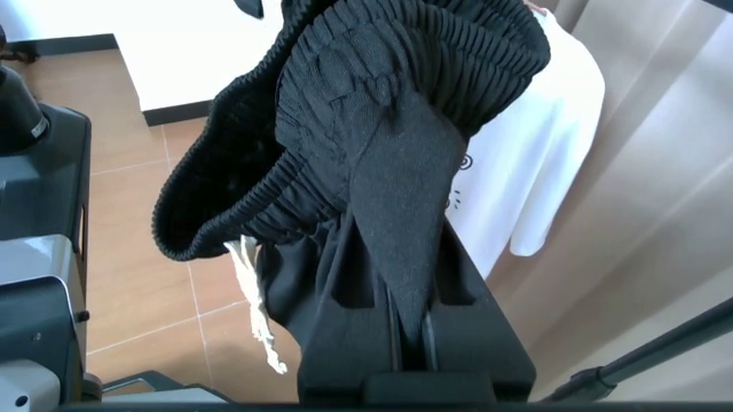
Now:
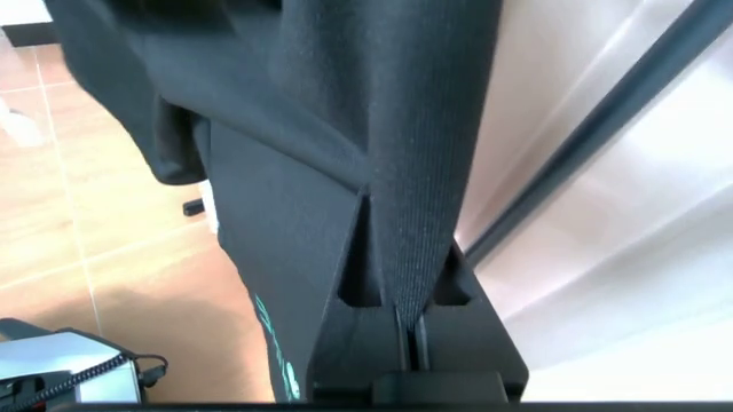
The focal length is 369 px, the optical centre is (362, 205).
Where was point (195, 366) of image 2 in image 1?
out of view
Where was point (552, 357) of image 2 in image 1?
out of view
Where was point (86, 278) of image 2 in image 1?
[200, 333]
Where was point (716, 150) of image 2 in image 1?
out of view
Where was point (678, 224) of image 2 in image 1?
out of view
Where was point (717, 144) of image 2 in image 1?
out of view
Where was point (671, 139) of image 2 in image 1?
out of view
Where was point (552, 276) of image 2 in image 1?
[669, 368]
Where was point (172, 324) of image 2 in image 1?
[272, 382]
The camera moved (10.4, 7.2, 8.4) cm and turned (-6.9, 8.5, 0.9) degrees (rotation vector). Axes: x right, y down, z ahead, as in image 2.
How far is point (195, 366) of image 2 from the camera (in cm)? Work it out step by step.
Same point in image 1: out of view, so can't triangulate
Estimated depth ≈ 96.2 cm
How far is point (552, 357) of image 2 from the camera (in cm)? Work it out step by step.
Same point in image 1: out of view, so can't triangulate
Estimated depth ≈ 78.7 cm
